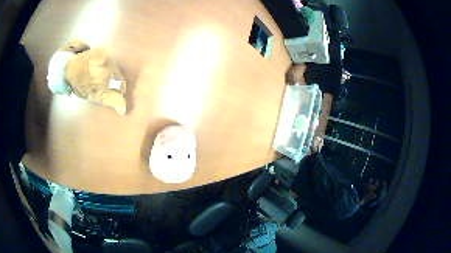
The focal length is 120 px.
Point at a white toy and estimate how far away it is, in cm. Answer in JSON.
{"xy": [173, 152], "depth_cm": 22.8}
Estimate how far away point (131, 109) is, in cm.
23.6
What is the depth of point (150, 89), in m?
0.251
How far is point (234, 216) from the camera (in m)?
1.122
